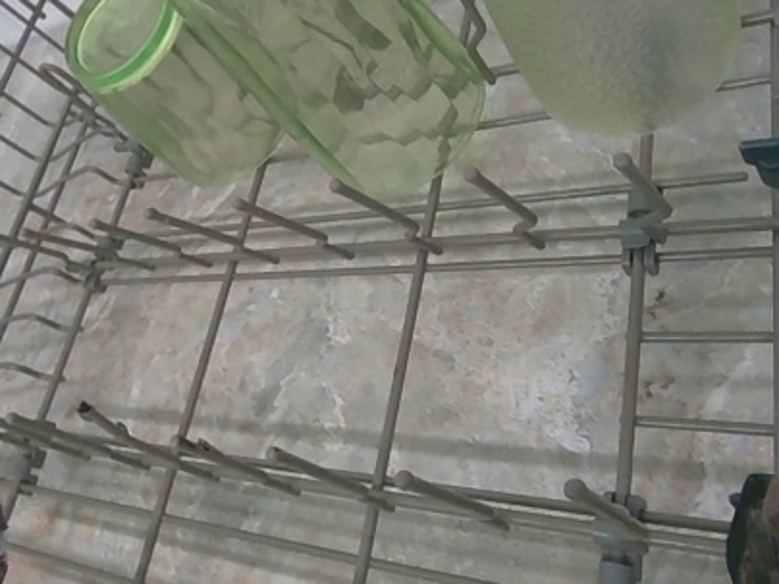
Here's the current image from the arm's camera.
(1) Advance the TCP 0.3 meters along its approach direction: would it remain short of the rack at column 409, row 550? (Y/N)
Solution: N
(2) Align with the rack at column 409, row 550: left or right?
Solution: right
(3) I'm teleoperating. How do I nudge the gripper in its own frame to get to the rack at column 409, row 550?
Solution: 0.021 meters right, 0.166 meters down and 0.144 meters forward
